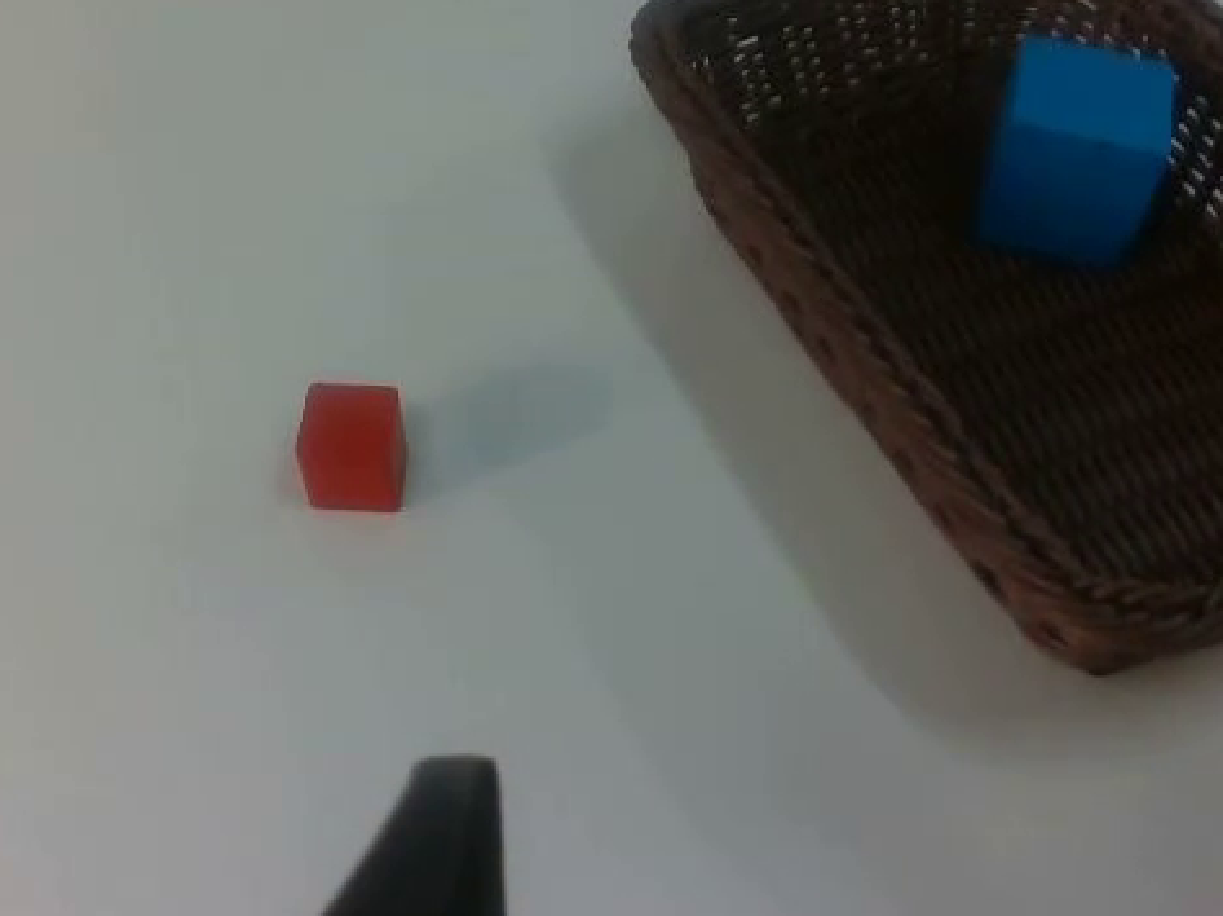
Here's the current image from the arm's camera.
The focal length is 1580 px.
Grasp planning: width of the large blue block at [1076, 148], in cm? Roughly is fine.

6 cm

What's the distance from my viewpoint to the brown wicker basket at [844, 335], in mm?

454 mm

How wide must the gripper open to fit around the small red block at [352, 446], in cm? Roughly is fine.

3 cm

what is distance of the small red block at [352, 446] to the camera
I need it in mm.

478 mm

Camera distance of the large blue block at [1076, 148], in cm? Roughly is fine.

50 cm

